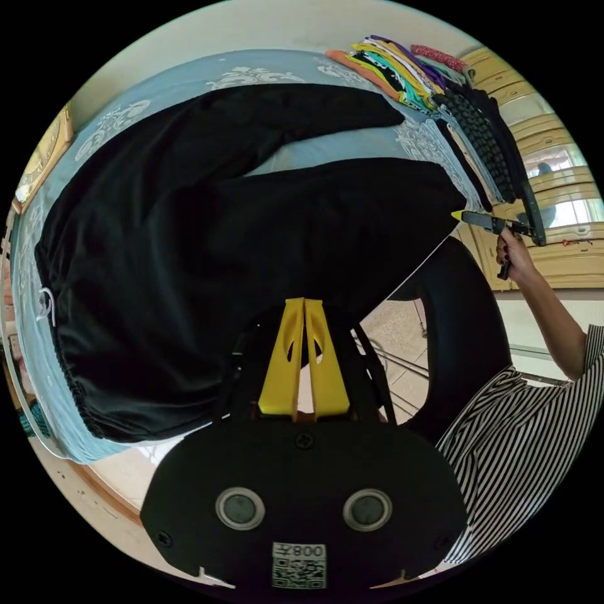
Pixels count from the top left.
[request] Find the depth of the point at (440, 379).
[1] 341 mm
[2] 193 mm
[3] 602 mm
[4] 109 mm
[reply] [1]
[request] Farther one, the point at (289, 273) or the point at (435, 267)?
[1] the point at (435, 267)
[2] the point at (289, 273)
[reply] [1]
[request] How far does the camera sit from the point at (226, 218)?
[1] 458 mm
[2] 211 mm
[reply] [2]
